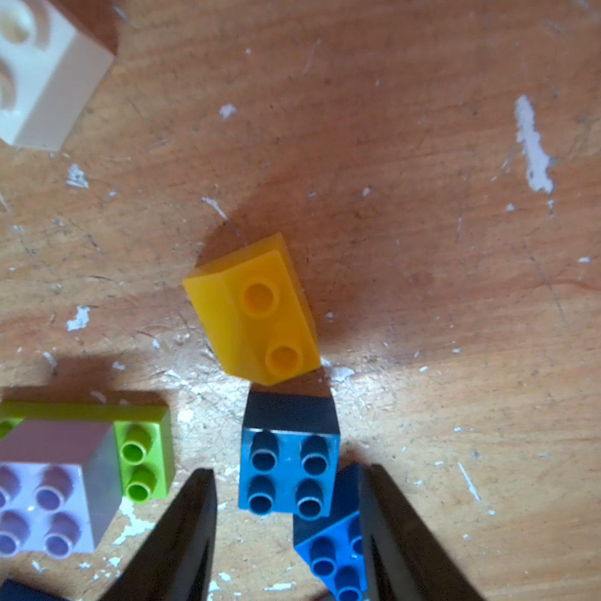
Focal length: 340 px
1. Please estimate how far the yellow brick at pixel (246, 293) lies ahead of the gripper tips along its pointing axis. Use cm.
1.1 cm
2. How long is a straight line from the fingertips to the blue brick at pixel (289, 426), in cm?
1.6 cm
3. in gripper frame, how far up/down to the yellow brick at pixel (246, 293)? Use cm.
up by 5.1 cm
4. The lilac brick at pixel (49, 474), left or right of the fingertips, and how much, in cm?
left by 7.2 cm
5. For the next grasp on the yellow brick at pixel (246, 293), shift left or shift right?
left
